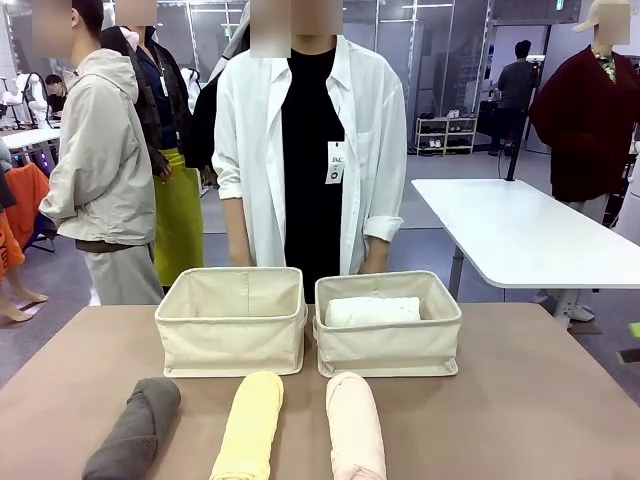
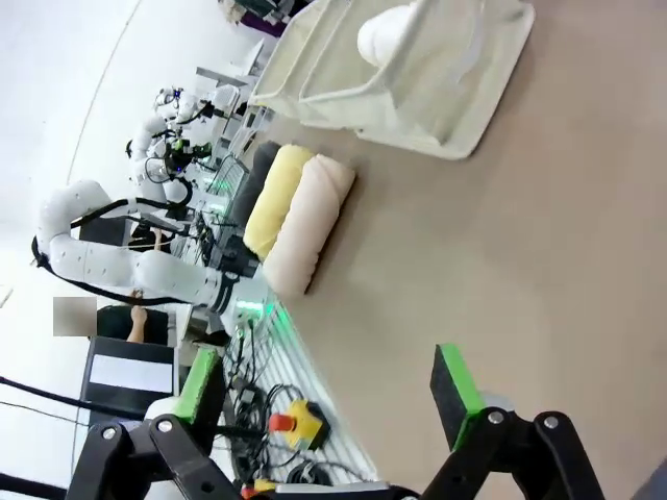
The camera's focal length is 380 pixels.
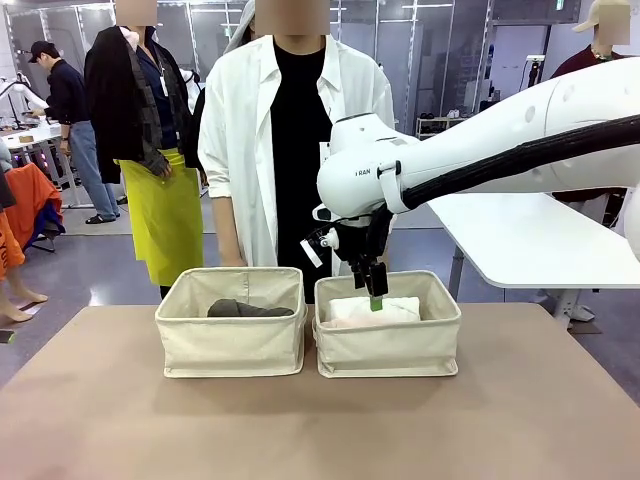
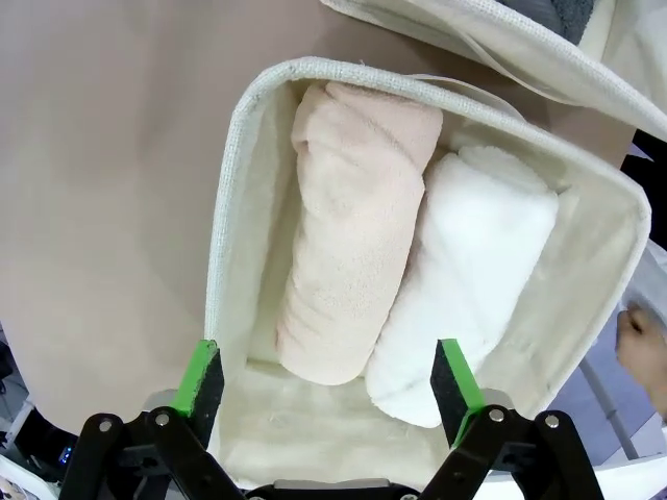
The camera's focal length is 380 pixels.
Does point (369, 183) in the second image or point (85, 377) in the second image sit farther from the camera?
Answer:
point (85, 377) in the second image
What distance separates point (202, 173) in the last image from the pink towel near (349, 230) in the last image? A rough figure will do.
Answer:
133 mm
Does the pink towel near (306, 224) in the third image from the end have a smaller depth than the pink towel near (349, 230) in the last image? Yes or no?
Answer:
no
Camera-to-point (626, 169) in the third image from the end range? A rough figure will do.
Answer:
212 mm
